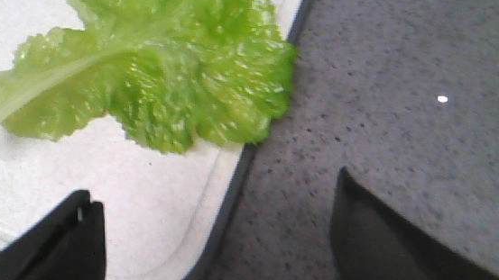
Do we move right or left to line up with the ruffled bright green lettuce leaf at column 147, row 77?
Left.
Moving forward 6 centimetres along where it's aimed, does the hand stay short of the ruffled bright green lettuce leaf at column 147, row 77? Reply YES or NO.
YES.
